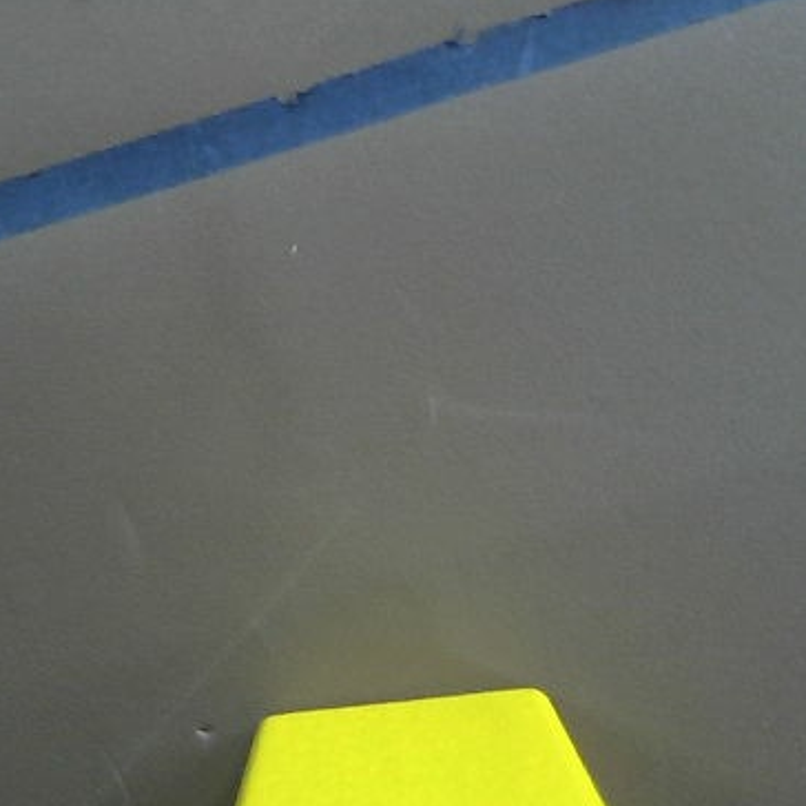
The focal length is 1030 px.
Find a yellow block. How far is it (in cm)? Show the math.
Pixel: (474, 765)
Endpoints: (249, 765), (581, 765)
Size in pixels = 581 - 249 = 332 px
Actual size ≈ 4.9 cm
Distance = focal length × actual size / size in pixels = 1030 × 4.9 / 332 = 15.2 cm
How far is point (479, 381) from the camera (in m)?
0.175
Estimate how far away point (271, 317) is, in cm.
17.6
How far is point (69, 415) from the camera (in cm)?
17.6
